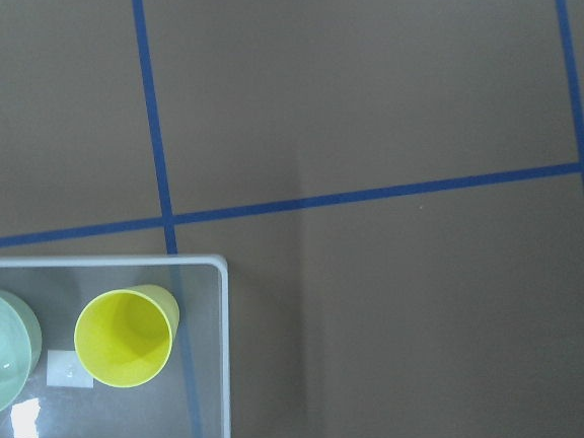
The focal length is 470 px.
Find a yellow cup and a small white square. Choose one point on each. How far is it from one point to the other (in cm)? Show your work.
Yellow cup: pixel (125, 331), depth: about 44.4 cm
Small white square: pixel (67, 371), depth: about 45.6 cm
Difference in the image plane: about 7.3 cm
Depth difference = 45.6 - 44.4 = 1.2 cm
Total distance = sqrt(difference in the image plane^2 + depth difference^2) = sqrt(7.3^2 + 1.2^2) = 7.4 cm
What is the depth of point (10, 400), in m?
0.42
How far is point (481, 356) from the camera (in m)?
0.45
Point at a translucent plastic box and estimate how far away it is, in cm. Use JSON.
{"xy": [181, 406], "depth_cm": 45.3}
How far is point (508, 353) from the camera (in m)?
0.45
